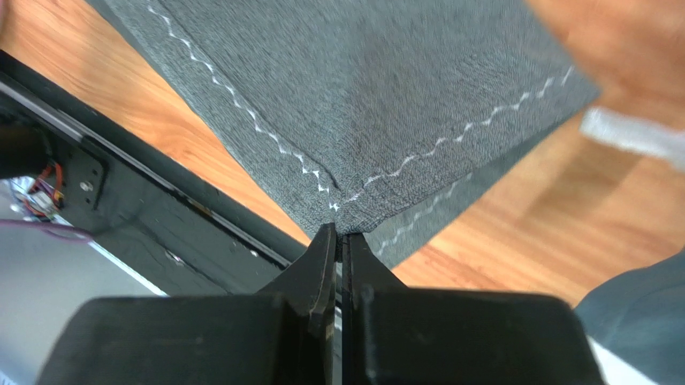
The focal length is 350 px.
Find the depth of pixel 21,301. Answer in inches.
20.2 inches, roughly.
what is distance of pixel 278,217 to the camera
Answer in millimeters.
It's about 351 millimeters away.
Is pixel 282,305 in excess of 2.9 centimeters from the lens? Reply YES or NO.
YES.
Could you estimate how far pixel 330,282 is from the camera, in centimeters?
About 8.9 centimeters from the camera.
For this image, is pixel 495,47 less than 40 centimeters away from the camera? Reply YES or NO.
YES.
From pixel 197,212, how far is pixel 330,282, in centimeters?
Straight line: 33.0 centimeters.
